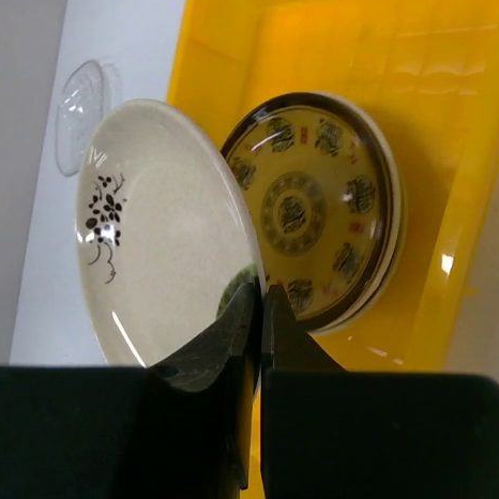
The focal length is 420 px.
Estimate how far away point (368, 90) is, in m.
0.272
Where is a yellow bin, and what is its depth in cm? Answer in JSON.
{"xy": [431, 57], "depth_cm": 24.4}
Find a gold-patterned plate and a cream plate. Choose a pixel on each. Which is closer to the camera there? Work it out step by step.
Gold-patterned plate: pixel (308, 156), depth ≈ 26.1 cm
Cream plate: pixel (166, 236), depth ≈ 19.1 cm
Comparison: 19.1 < 26.1
Answer: cream plate
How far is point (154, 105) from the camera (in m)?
0.166
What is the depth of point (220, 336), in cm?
9.4
